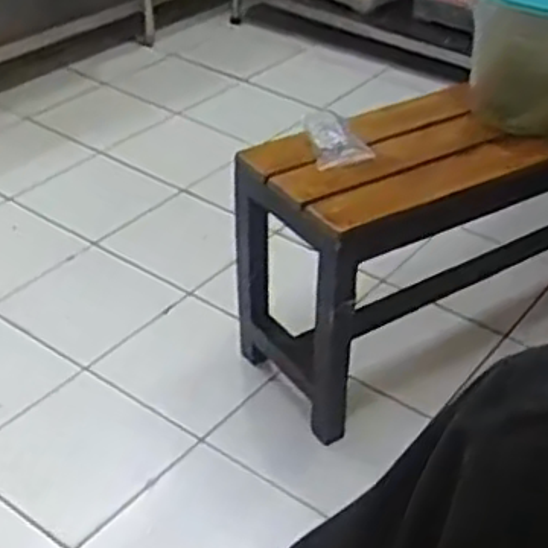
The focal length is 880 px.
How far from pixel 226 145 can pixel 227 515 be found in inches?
55.70

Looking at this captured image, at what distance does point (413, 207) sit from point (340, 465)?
20.68 inches

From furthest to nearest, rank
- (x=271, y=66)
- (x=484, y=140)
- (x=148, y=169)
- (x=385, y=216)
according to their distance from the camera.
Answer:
(x=271, y=66) > (x=148, y=169) > (x=484, y=140) > (x=385, y=216)

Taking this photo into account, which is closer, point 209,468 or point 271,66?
point 209,468

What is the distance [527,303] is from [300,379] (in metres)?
0.619

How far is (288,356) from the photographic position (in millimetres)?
1705

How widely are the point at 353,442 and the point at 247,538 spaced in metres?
0.274

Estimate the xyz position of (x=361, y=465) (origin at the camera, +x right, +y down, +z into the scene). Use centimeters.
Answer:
(16.0, 34.9, 160.7)

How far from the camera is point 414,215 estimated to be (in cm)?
136.0

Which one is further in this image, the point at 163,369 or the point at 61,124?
the point at 61,124

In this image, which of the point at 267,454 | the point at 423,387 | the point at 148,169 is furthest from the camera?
the point at 148,169

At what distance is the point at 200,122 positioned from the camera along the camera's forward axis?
2716mm

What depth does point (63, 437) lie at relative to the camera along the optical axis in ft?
5.511

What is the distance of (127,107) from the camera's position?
112.44 inches

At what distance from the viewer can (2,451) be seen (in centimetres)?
166.6

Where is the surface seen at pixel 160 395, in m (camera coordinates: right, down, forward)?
(-0.228, 0.244, 1.786)

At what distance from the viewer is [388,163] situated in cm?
145.0

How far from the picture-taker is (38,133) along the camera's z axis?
2.750 meters

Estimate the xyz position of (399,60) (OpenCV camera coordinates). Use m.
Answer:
(0.353, -0.601, 2.478)

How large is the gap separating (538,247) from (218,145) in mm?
1127

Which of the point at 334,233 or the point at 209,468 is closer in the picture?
the point at 334,233

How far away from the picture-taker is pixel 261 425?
5.507 feet

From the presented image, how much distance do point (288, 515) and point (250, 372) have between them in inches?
14.95
